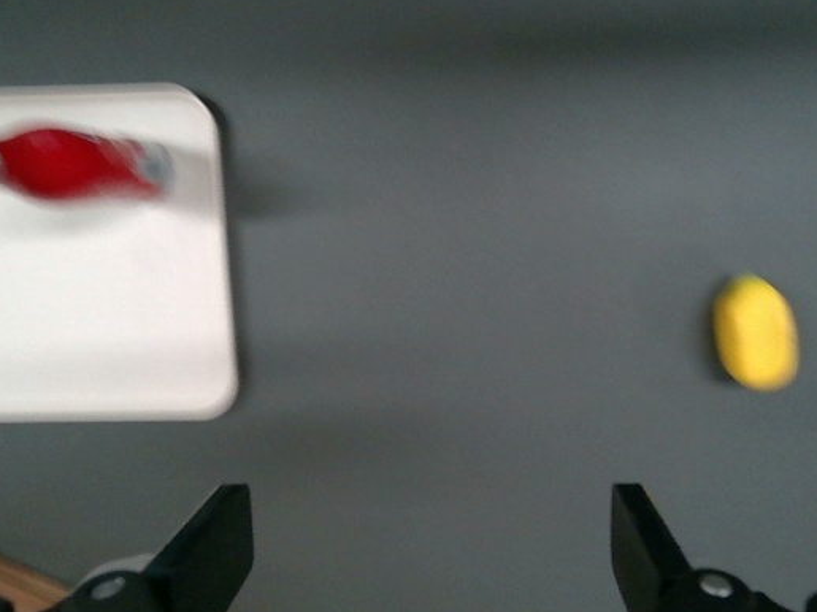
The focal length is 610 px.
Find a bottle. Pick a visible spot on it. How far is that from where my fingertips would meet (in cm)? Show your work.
Where the fingertips would meet: pixel (424, 496), depth ≈ 15.5 cm
Bottle: pixel (48, 162), depth ≈ 37.3 cm
Ahead = object depth - fingertip depth = 37.3 - 15.5 = 21.8 cm
Right of the fingertips ≈ -24.6 cm
Down from the fingertips ≈ -13.0 cm
Distance = sqrt(ahead^2 + right^2 + down^2) = sqrt(21.8^2 + (-24.6)^2 + (-13.0)^2) = 35.3 cm
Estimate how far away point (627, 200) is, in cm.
49.7
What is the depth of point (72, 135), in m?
0.391
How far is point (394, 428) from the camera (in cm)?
52.4
